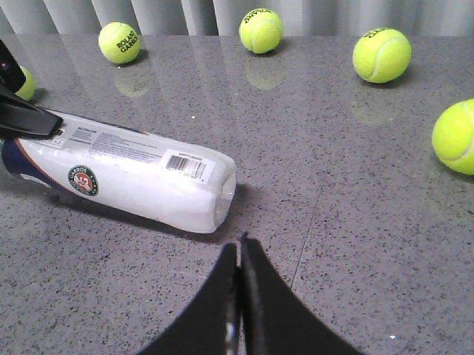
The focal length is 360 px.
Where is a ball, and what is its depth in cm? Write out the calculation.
Location: (382, 51)
Opposite edges: (382, 28), (382, 83)
Span in pixels = 83 - 28 = 55 px
True span ≈ 6.2 cm
Distance from the camera = focal length · true span / span in pixels = 360 · 6.2 / 55 = 40.6 cm
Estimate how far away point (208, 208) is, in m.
0.28
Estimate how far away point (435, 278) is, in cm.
25.4
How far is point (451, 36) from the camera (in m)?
0.53
